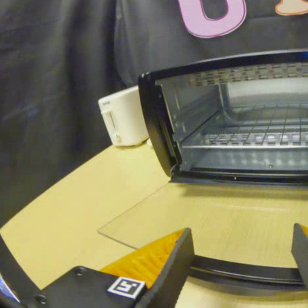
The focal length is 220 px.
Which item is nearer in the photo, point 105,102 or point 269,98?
point 269,98

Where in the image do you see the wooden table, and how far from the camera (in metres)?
[83, 211], 0.400 metres

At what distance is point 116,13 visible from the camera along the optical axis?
82.7 cm

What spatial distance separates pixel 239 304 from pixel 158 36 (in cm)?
93.0

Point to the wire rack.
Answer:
[275,134]

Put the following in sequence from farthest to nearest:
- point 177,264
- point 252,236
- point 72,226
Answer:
point 72,226 → point 252,236 → point 177,264

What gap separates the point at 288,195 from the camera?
0.243 metres

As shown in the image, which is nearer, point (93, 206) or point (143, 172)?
point (93, 206)

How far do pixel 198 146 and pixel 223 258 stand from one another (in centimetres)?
18.8

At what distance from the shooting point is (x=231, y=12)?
542 mm

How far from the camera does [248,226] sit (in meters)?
0.227

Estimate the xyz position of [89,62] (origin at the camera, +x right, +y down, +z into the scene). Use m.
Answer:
(-0.331, -0.433, 0.860)

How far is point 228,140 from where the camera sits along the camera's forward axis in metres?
0.355

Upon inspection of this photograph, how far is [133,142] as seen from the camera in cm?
60.9

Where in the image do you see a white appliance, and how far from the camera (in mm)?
(121,116), 582 mm

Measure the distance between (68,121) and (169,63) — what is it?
0.492 meters

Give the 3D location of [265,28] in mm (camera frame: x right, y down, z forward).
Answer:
(299, -454, 501)

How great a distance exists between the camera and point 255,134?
35.6 cm

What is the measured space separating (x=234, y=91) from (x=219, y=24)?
1.238 feet

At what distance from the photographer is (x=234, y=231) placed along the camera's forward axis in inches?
9.03
